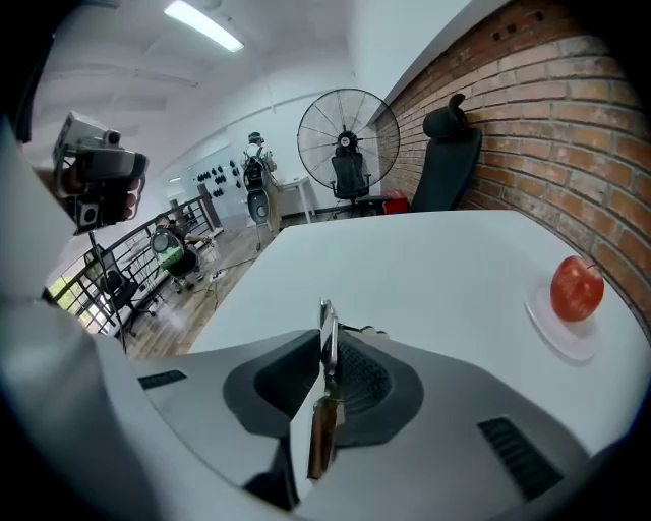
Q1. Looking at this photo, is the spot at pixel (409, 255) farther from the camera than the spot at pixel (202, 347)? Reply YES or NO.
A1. YES

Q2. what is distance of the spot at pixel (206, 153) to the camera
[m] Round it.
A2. 2.40

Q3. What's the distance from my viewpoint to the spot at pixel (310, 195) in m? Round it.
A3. 2.68

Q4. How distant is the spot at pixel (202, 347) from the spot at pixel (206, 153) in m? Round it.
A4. 4.03

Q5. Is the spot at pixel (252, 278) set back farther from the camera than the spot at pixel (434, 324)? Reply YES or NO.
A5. YES

